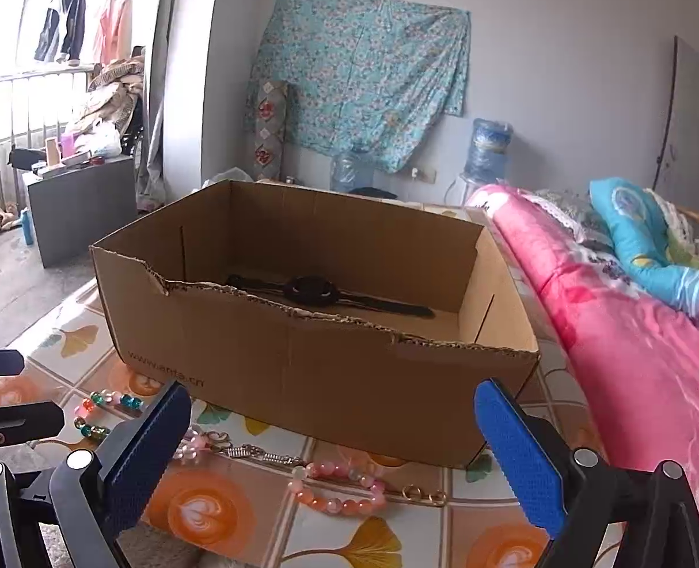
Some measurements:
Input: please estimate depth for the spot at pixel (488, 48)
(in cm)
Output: 165.9 cm.
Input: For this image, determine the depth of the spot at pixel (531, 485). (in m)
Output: 0.068 m.
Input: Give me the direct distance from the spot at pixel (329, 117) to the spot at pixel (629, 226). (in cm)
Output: 187.5 cm.
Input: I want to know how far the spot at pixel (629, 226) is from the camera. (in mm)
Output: 551 mm.
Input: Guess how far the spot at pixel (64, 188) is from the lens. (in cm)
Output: 111.6 cm.
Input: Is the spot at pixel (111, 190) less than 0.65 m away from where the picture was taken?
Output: No.
